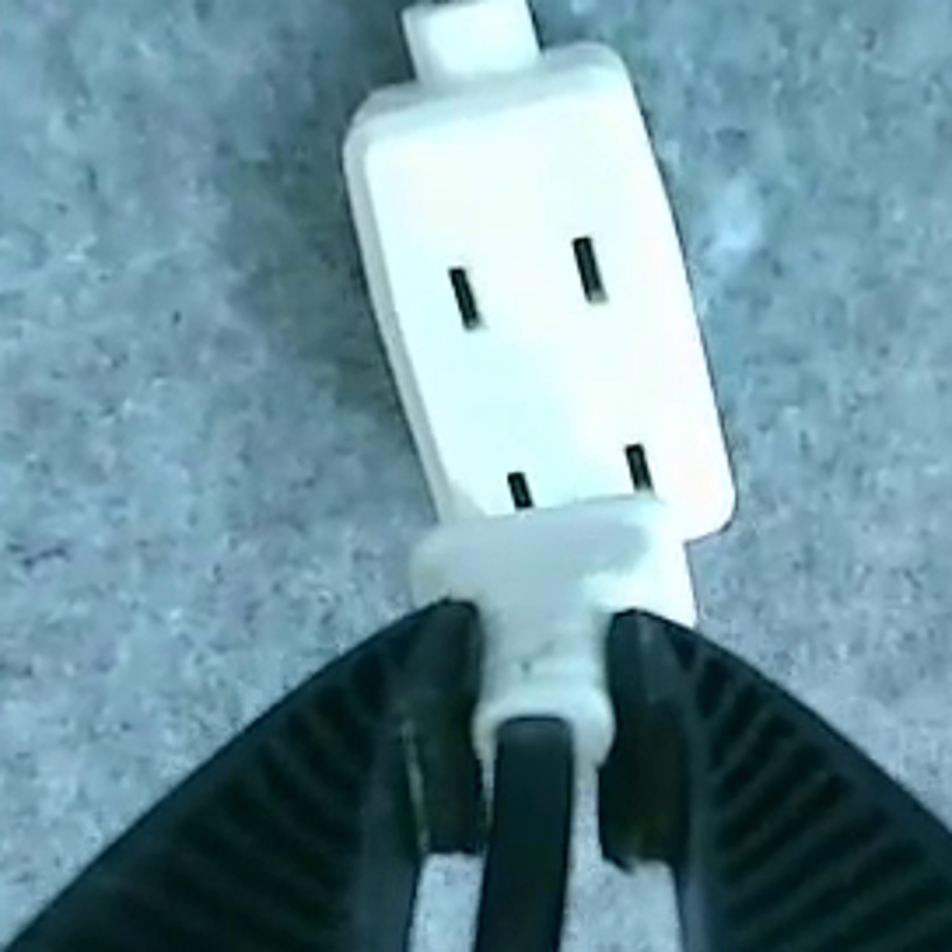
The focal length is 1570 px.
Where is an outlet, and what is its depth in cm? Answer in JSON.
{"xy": [540, 320], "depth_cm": 14.9}
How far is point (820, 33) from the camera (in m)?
0.16
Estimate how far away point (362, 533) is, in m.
0.17
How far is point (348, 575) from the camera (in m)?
0.17
